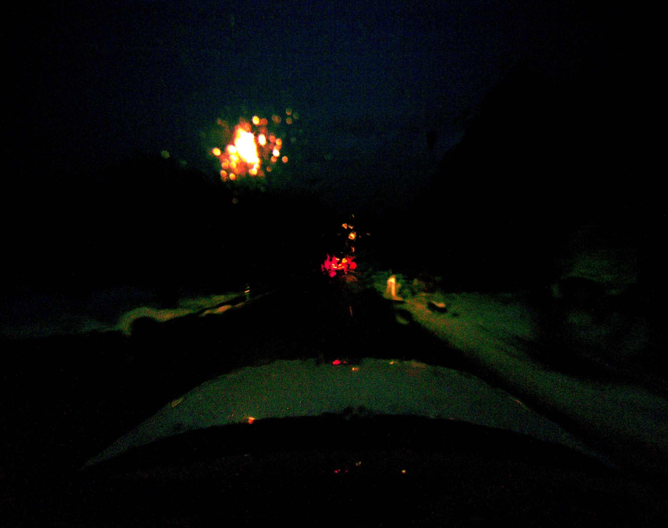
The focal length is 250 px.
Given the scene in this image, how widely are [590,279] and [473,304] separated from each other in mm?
5079

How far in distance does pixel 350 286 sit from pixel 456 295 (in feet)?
24.4

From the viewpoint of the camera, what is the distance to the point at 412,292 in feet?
44.9

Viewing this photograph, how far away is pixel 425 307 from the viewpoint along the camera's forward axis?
8.23m

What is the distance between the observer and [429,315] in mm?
7031

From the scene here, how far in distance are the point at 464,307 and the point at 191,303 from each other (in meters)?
12.1

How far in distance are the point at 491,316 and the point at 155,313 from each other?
12.0 metres

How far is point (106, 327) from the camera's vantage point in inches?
317

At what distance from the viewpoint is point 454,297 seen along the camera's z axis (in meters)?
10.6

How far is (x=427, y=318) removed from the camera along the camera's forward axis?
6.86 meters

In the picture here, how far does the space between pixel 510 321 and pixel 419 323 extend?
1.99 meters

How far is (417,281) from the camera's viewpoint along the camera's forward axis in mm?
12682

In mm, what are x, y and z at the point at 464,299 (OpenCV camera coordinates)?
(4602, 1352, 9168)

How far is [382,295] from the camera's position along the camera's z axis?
12113 millimetres

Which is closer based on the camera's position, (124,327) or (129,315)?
(124,327)

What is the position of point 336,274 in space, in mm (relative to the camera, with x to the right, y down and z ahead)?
(-373, 1785, 37079)

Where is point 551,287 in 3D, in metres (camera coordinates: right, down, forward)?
(3.03, 0.35, 3.56)

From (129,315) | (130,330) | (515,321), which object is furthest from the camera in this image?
(129,315)

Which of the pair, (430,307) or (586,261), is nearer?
(586,261)

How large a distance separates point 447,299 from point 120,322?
38.4 ft

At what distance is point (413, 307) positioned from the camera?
330 inches

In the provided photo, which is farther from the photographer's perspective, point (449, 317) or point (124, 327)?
point (124, 327)

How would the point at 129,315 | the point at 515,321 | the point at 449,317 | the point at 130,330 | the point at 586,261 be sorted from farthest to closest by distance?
the point at 129,315, the point at 130,330, the point at 449,317, the point at 515,321, the point at 586,261
